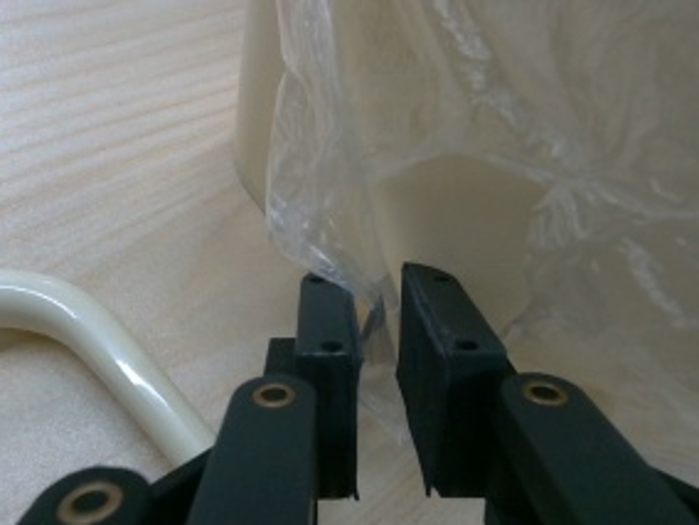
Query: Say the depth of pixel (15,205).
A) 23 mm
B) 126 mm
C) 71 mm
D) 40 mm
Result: B
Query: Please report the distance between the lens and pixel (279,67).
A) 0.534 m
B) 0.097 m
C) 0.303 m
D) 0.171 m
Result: B
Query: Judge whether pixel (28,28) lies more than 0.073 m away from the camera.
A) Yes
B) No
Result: A
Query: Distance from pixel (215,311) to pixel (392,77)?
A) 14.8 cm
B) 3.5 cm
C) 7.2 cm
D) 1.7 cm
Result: C
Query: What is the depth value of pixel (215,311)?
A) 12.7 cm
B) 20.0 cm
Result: A
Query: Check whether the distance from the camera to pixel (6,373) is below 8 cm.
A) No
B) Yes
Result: A
